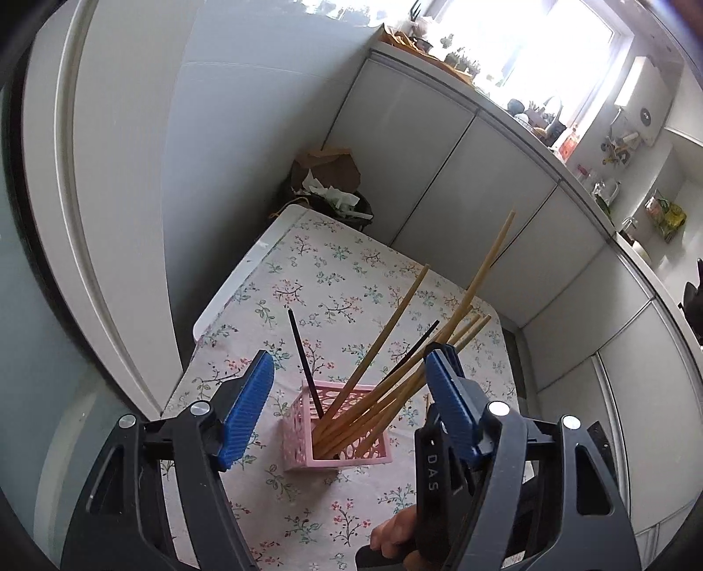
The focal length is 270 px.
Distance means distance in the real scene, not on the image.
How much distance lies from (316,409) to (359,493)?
0.137m

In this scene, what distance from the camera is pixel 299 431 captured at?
0.202 m

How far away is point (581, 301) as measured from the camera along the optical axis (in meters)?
0.844

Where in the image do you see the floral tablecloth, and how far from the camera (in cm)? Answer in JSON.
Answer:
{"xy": [334, 272], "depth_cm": 47.9}

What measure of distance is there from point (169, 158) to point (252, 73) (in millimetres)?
172

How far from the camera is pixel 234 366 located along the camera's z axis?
0.941 ft

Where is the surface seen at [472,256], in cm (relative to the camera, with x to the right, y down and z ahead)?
(48.0, -12.7, 100.3)

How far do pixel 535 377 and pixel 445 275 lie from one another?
62.8 centimetres

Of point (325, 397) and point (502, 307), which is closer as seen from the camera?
point (325, 397)

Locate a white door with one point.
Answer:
(88, 220)

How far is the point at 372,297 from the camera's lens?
482 millimetres

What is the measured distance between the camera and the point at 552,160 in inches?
26.63

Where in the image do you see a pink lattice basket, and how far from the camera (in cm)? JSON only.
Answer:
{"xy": [299, 422], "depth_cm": 21.0}

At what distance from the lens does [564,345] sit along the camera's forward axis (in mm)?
855

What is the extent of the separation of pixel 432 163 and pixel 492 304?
2.265 feet

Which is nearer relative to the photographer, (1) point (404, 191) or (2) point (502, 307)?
(1) point (404, 191)

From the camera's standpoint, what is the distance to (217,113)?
271mm

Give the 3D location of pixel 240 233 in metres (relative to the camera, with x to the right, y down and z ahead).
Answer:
(-0.263, -0.131, 0.598)

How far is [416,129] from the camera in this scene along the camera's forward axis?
760mm

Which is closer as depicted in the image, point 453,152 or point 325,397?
point 325,397
